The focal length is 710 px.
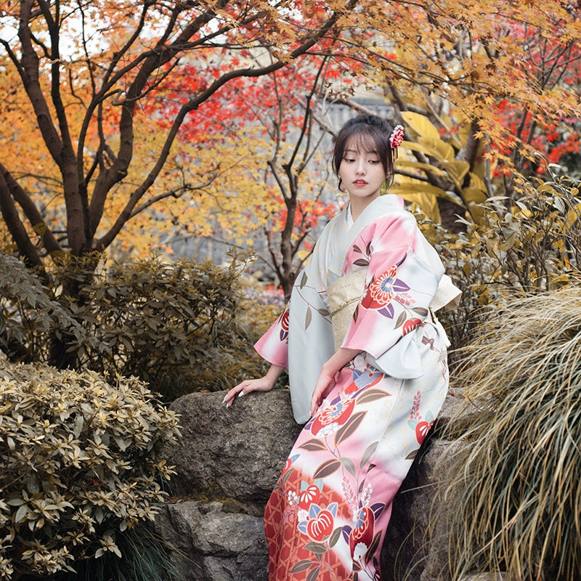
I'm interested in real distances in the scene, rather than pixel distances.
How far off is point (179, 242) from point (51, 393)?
1147cm

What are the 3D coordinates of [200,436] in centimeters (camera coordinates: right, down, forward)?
(-40, 65, 313)

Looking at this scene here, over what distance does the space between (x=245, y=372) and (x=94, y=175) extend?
11.3ft

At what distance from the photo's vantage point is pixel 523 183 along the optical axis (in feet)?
12.7

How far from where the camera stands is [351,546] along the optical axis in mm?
2363

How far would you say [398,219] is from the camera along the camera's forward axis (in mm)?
2721

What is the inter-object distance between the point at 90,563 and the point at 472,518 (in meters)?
1.61

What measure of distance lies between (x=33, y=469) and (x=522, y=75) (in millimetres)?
3155

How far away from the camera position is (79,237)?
4.44 metres

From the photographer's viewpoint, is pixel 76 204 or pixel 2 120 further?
pixel 2 120

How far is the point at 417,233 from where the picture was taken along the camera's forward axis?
9.01ft

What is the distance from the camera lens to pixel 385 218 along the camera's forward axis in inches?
108

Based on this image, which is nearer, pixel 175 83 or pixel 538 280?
pixel 538 280

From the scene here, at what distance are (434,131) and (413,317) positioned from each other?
4742mm

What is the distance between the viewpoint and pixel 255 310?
6.26m

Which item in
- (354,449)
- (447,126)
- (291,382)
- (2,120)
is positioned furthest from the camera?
(447,126)

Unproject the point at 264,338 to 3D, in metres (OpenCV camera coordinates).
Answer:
(-0.11, 0.21, 3.08)

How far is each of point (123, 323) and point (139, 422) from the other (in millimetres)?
1412

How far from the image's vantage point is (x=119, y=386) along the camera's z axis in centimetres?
305

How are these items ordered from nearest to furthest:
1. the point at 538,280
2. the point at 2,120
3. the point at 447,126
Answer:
the point at 538,280
the point at 2,120
the point at 447,126

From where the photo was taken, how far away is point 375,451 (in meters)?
2.47

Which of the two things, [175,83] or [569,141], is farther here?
[569,141]

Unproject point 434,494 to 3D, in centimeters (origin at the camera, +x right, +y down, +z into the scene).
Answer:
(50, 71, 247)
